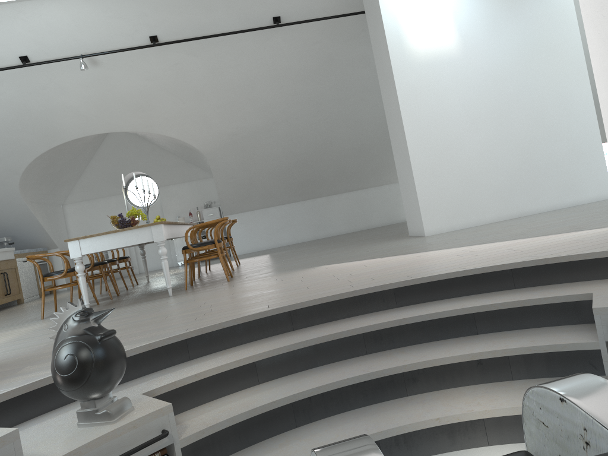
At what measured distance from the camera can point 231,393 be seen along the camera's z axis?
2975mm

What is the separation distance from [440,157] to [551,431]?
567cm

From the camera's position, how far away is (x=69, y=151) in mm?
10030

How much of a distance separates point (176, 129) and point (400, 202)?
5.36m

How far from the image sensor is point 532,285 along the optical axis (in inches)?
134

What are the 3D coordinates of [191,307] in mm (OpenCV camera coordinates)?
(-926, 787, 4333)

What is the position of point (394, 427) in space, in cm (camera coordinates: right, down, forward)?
(44, 103, 253)

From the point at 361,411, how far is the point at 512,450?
2.46 ft

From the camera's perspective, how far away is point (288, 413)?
9.00 ft

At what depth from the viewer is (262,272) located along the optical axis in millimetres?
6326

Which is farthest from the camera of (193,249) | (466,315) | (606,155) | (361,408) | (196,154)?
(606,155)

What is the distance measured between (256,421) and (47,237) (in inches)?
383

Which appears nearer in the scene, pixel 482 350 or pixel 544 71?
pixel 482 350

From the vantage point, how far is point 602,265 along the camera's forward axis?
10.6ft

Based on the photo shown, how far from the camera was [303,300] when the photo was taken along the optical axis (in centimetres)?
356

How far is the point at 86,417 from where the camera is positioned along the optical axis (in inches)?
92.0

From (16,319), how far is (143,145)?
552 cm

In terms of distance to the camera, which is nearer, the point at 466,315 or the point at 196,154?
the point at 466,315

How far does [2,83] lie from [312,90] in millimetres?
4943

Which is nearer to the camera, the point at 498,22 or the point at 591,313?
the point at 591,313

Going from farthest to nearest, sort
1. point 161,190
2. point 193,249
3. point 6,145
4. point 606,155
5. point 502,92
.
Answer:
point 606,155 > point 161,190 > point 6,145 > point 502,92 > point 193,249

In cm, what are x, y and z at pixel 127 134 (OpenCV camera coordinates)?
(-370, -163, 1102)

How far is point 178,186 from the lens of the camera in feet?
40.2
